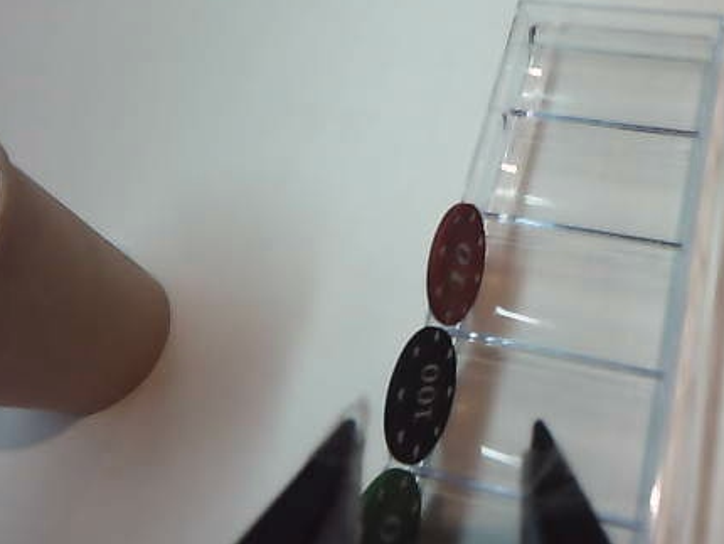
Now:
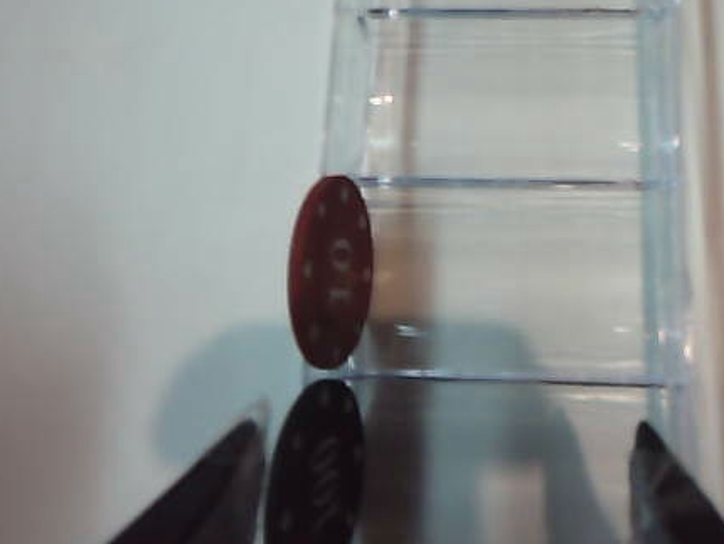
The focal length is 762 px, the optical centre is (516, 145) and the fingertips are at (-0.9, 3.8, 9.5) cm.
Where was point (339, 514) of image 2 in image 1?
[431, 420]
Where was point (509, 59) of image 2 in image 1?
[599, 154]
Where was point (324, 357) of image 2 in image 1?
[440, 312]
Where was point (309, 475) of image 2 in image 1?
[419, 379]
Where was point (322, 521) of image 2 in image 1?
[421, 415]
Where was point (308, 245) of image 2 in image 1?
[445, 237]
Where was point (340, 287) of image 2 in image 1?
[459, 274]
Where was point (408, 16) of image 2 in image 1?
[537, 118]
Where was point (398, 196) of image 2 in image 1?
[508, 229]
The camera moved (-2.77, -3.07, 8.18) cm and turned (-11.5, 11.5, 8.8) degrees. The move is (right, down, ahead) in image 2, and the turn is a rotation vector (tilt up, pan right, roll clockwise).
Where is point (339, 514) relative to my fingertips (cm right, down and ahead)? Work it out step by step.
Same point in image 1: (431, 420)
Lens distortion: small
With the camera's turn undone = (431, 420) rotated by (11.5, -11.5, -8.8) degrees = (311, 285)
Shift in y = 285 - 514 = -229 px
Pixels from centre = 285 - 145 = 140 px
Depth = (focal length × move down - pixels from centre × move ahead) / shift = (762 × (-3.07) - 140 × 8.18) / (-229) = (-2339.34 - 1145.2) / (-229) = -3484.54 / (-229) = 15.2 cm
Right of the camera = (x - centre x) × depth / focal length = (339 - 516) × 15.2 / 762 = -3.5 cm
Down from the camera = (y - centre y) × depth / focal length = (514 - 145) × 15.2 / 762 = 7.4 cm
From the fingertips = (right, down, depth) - fingertips = (-3.5, 7.4, 15.2) - (-0.9, 3.8, 9.5) = (-2.6, 3.6, 5.7) cm
If I closed now, would that point be between the fingertips? no
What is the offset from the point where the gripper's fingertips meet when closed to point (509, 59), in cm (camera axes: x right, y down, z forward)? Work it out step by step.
Same point in image 1: (599, 154)
Lens distortion: small
With the camera's turn undone = (599, 154) rotated by (11.5, -11.5, -8.8) degrees = (434, -2)
Shift in x = 434 - 509 = -75 px
Pixels from centre = 434 - 516 = -82 px
Depth = (focal length × move right - pixels from centre × move ahead) / shift = (762 × (-2.77) - (-82) × 8.18) / (-75) = (-2110.74 - (-670.76)) / (-75) = -1439.98 / (-75) = 19.2 cm
Right of the camera = (x - centre x) × depth / focal length = (509 - 516) × 19.2 / 762 = -0.2 cm
Down from the camera = (y - centre y) × depth / focal length = (59 - 145) × 19.2 / 762 = -2.2 cm
From the fingertips = (right, down, depth) - fingertips = (-0.2, -2.2, 19.2) - (-0.9, 3.8, 9.5) = (0.7, -6.0, 9.7) cm
If I closed now, would that point be between the fingertips? no
